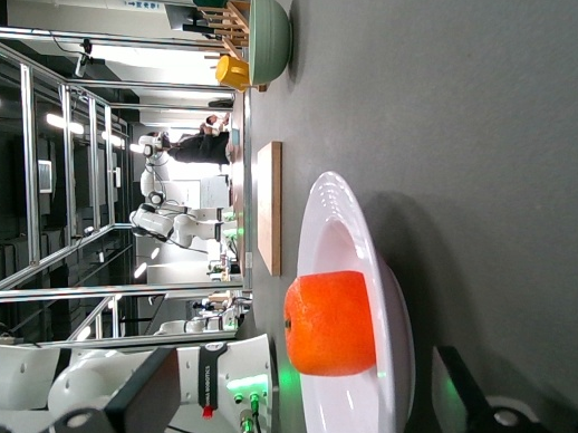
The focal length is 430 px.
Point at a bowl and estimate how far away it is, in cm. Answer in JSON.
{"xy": [271, 35], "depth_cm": 59.6}
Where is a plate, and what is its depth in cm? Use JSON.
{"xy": [356, 413], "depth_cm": 29.2}
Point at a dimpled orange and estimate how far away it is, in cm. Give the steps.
Pixel: (328, 319)
Edge pixels: (322, 274), (333, 375)
Apparent span = √((333 − 322)² + (375 − 274)²) = 102 px
Actual span ≈ 5.9 cm
Depth = focal length × actual span / apparent span = 430 × 5.9 / 102 = 24.9 cm
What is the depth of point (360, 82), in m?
0.319
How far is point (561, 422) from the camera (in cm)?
13.0
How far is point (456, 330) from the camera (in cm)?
19.0
